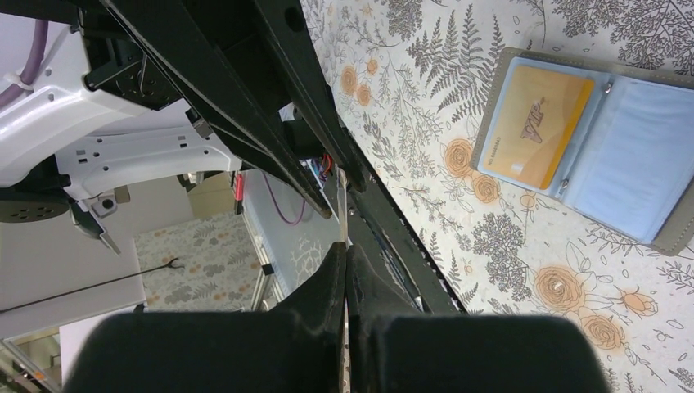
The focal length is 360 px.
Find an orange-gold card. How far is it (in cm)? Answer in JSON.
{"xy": [547, 94], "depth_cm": 25.6}
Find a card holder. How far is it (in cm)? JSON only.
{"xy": [618, 175], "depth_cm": 23.3}
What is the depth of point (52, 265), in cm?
198.8
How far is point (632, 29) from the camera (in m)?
0.225
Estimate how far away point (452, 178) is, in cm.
37.0
